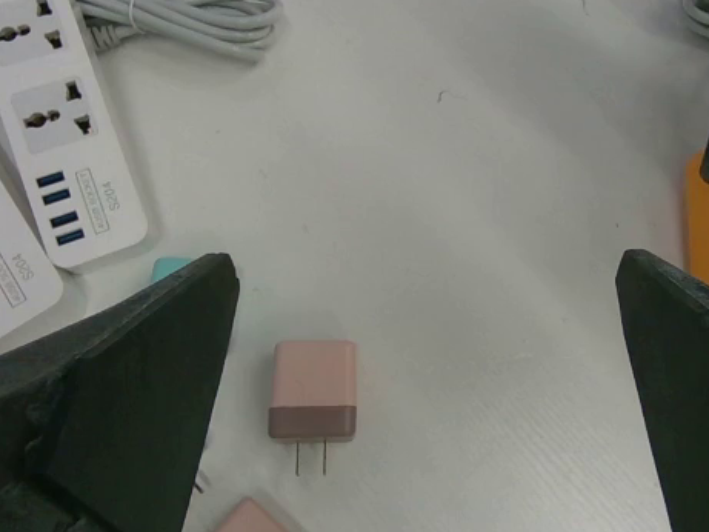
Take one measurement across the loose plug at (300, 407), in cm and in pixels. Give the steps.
Real size ~ 4.0 cm
Opposite edges: (269, 407), (356, 407)
Size in the image = 356 - 269 = 87 px
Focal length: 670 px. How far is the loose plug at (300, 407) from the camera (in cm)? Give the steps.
Distance = focal length * real size / size in the image = 670 * 4.0 / 87 = 30.8 cm
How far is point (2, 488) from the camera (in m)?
0.067
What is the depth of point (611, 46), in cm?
46.6
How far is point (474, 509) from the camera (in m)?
0.324
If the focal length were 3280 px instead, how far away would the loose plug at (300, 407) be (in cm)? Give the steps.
Distance = focal length * real size / size in the image = 3280 * 4.0 / 87 = 150.8 cm
